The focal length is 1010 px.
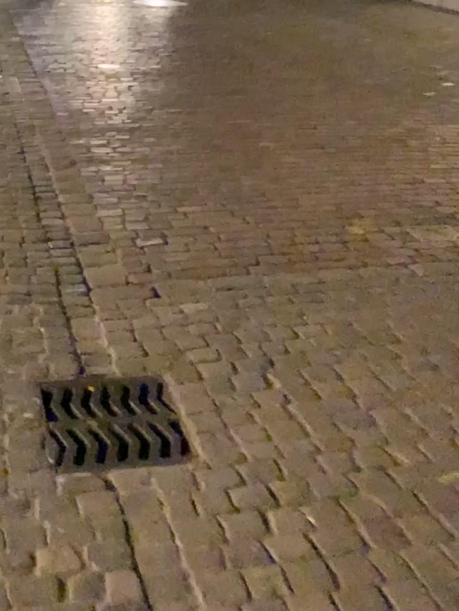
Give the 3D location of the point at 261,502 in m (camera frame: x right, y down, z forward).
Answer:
(0.07, 0.46, 2.34)

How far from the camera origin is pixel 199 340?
10.5ft

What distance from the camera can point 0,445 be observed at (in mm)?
2508

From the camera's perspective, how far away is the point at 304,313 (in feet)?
11.2

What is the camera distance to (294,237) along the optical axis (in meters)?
4.17

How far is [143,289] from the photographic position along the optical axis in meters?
3.59

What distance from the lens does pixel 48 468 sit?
2.43 m

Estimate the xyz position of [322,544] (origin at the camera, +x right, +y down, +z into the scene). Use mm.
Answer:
(201, 517, 2185)

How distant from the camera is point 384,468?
2.49 metres

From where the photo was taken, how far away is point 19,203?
4.45 m

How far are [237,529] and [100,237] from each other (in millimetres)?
2098

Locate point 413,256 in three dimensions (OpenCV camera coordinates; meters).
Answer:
(0.71, -0.19, 3.99)

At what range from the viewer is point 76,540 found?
2156 millimetres
